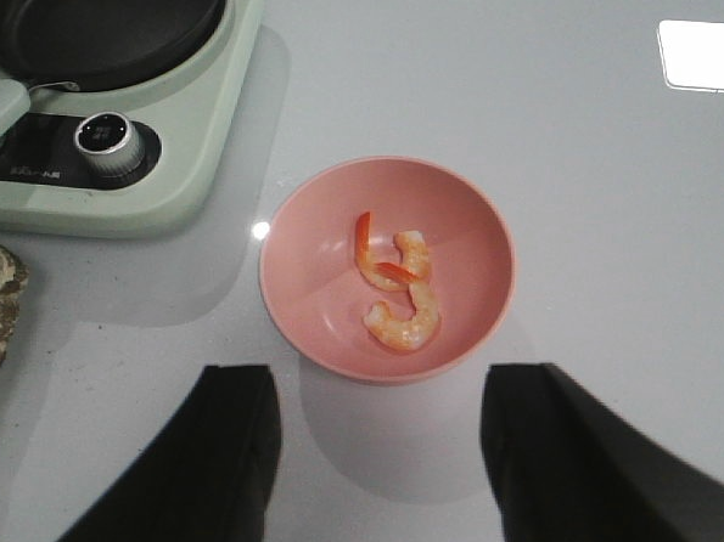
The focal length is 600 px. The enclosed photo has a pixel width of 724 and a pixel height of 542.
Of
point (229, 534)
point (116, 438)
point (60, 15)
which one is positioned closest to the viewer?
point (229, 534)

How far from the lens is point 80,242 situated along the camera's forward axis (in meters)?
0.40

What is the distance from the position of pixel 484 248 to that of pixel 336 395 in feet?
0.39

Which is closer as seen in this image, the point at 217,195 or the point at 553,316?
the point at 553,316

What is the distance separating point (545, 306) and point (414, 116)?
0.569 ft

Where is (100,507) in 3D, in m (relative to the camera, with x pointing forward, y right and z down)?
(0.080, -0.034, 0.031)

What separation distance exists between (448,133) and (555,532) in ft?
1.25

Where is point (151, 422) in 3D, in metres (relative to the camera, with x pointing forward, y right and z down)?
(0.339, -0.117, 0.084)

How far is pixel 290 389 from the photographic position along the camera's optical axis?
0.34m

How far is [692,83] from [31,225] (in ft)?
1.54

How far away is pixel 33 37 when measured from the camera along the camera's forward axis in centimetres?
41.0

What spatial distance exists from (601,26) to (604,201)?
176 mm

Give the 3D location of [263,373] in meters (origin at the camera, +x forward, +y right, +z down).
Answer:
(0.110, -0.018, 0.019)

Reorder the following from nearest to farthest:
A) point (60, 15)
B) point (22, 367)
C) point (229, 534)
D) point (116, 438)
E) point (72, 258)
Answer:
point (229, 534)
point (116, 438)
point (22, 367)
point (72, 258)
point (60, 15)

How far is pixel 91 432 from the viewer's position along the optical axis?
13.29 inches

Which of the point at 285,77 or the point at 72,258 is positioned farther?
the point at 285,77

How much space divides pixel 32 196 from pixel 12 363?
0.10 metres

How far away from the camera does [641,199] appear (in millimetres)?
401

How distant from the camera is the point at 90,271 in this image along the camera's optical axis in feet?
1.26

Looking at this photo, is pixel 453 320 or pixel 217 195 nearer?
pixel 453 320

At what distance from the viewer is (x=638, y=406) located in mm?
335

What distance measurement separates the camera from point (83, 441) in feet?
1.10

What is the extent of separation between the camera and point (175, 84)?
379mm
